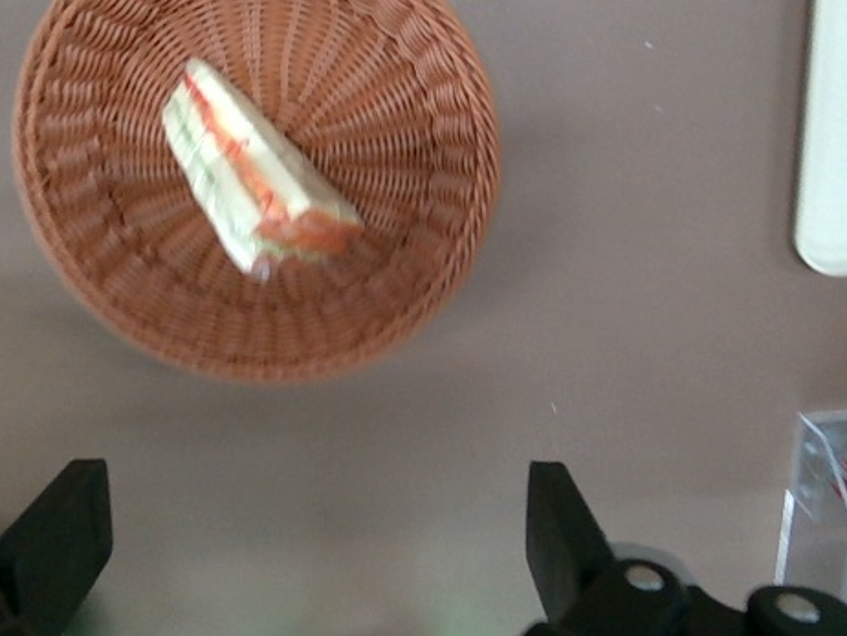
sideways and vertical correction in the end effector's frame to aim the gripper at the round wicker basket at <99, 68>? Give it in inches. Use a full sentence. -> The in-plane displacement from the gripper axis to the round wicker basket at <99, 68> amounts to 6.3 inches left and 4.5 inches up.
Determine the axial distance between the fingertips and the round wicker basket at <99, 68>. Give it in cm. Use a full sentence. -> Counting only the direction the gripper points, the round wicker basket at <99, 68> is ahead of the jaw tips by 30.4 centimeters.
